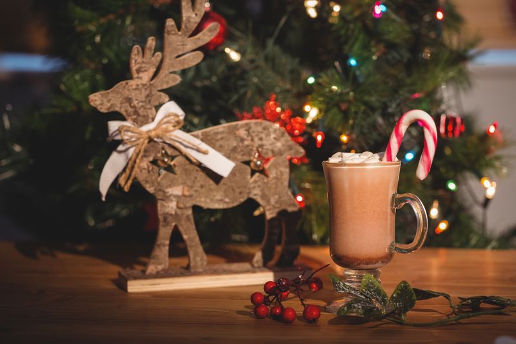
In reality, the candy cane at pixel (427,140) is 1.9 in wide.
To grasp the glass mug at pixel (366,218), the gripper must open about 3.5 in.
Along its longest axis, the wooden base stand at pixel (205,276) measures 7.7 in.
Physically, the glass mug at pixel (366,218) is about 5.6 in in length.
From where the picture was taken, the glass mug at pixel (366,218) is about 31.4 in away.
